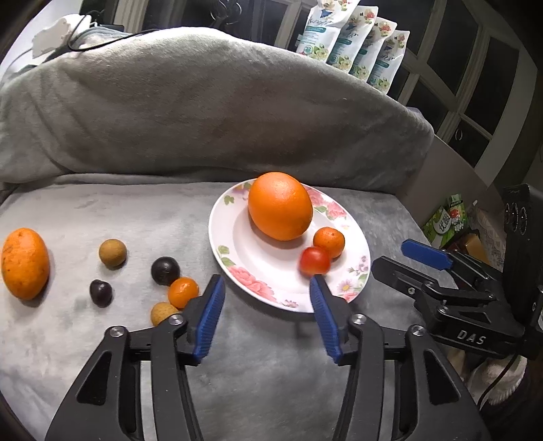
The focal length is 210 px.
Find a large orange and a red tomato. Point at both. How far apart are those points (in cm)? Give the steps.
Large orange: pixel (280, 203), depth ≈ 20.0 cm
Red tomato: pixel (314, 262), depth ≈ 19.8 cm
Offset across the image ≈ 6.7 cm
Depth offset = 20.0 − 19.8 = 0.2 cm
Total distance = √(offset across the image² + depth offset²) = √(6.7² + 0.2²) = 6.7 cm
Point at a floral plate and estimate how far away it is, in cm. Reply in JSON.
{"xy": [261, 264], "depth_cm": 21.0}
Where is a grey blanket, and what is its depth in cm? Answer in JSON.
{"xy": [191, 103], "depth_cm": 19.1}
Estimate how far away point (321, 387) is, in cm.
13.4
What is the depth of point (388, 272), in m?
0.134
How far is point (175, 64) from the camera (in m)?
0.153
